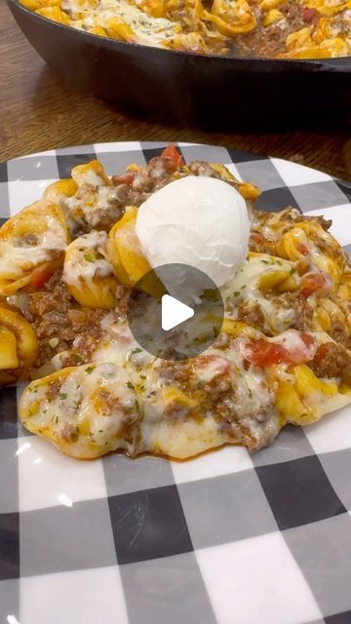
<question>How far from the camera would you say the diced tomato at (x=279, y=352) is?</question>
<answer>349 mm</answer>
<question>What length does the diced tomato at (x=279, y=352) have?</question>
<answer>23 mm</answer>
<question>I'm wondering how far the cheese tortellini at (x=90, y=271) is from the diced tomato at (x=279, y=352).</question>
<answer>70 mm</answer>
